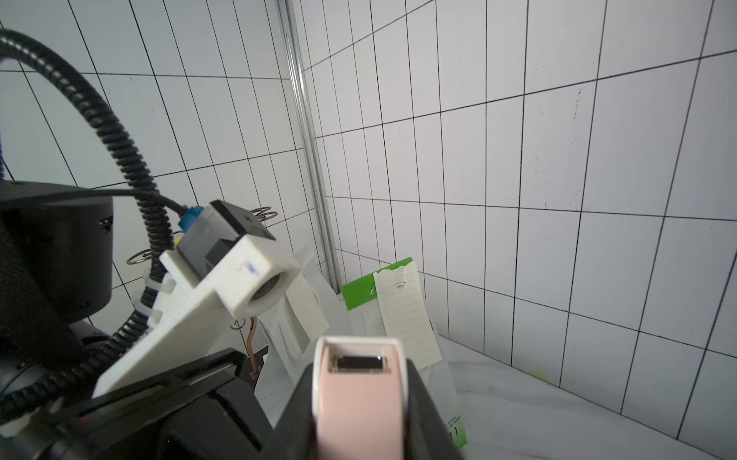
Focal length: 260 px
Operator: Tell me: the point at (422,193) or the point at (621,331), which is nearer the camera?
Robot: the point at (621,331)
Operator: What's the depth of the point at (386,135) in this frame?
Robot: 22in
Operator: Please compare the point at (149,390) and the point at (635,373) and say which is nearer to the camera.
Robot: the point at (149,390)
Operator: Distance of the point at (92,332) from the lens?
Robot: 6in
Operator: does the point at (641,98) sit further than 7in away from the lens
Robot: yes
